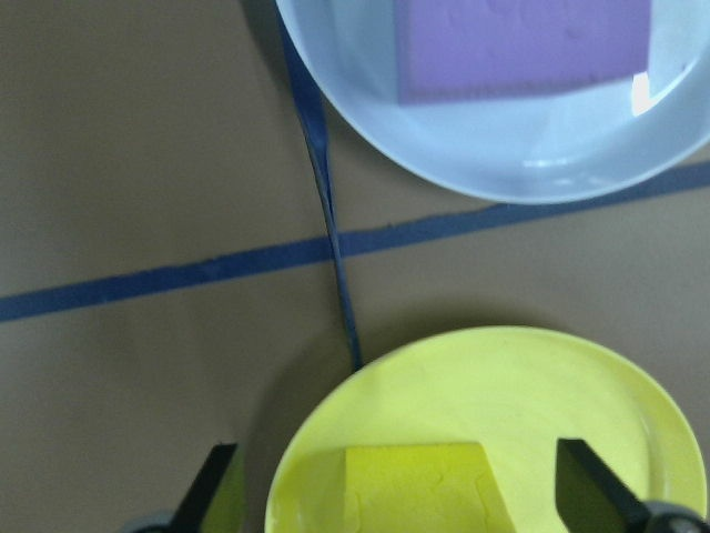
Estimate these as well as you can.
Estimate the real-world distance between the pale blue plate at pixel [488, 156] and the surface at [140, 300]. From the pale blue plate at pixel [488, 156] to the surface at [140, 300] it is 15.4cm.
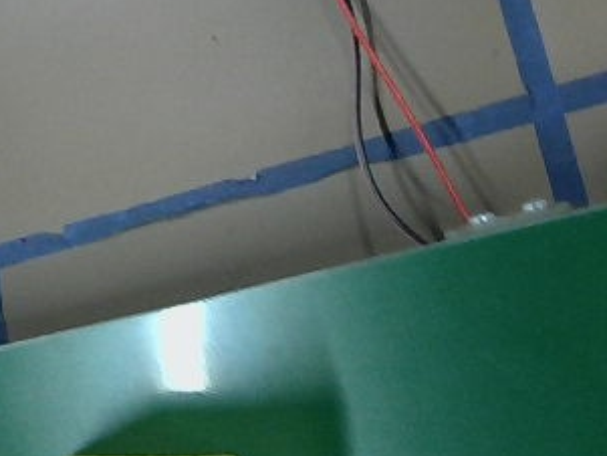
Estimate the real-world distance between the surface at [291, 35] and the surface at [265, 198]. From the surface at [291, 35] to the surface at [265, 198] it is 6.2cm.
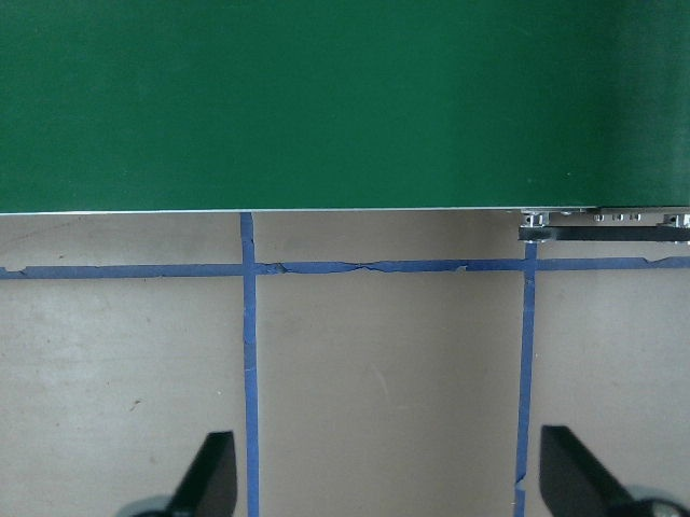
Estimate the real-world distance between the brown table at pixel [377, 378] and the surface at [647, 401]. From the brown table at pixel [377, 378] to the surface at [647, 401] it is 25.0cm.
